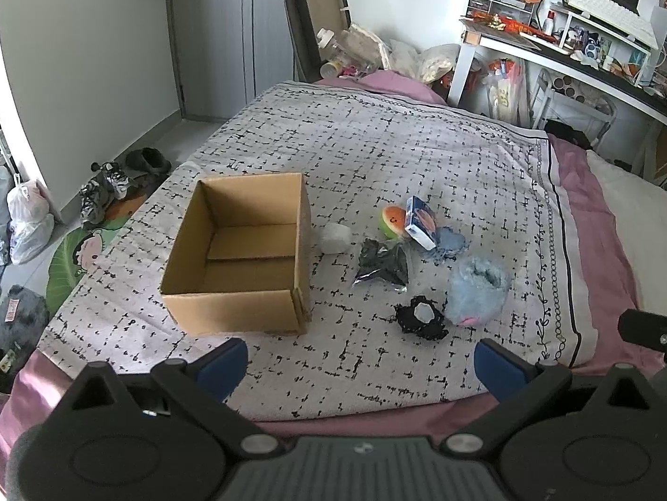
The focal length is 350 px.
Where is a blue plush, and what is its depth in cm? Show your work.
Position in the image: (479, 282)
Opposite edges: (473, 326), (484, 257)
Size in pixels = sqrt((484 - 473)^2 + (326 - 257)^2) = 70 px
True size ≈ 8.4 cm
Distance from the camera = focal length * true size / size in pixels = 350 * 8.4 / 70 = 42.0 cm
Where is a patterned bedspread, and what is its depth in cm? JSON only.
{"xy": [364, 150], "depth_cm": 67.8}
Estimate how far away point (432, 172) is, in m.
0.622
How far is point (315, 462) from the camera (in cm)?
5.4
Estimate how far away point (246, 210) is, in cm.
49.0
